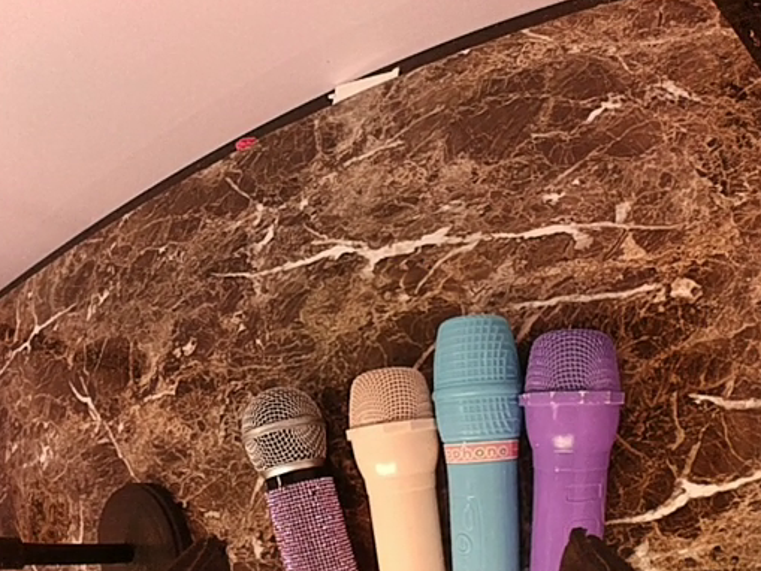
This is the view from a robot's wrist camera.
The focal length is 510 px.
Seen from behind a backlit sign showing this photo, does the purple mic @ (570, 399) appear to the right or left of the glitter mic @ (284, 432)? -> left
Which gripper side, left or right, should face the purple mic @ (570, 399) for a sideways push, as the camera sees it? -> right
